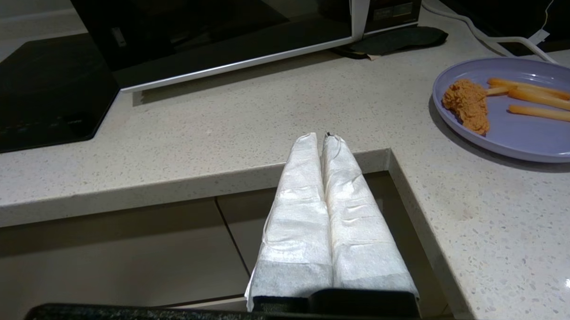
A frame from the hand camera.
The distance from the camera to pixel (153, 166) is three hundred sixty-three millimetres.
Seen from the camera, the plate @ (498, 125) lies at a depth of three hundred forty-one millimetres.
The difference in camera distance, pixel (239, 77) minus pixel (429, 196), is one hundred ninety-four millimetres.
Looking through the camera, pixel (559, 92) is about three hundred sixty-three millimetres away.
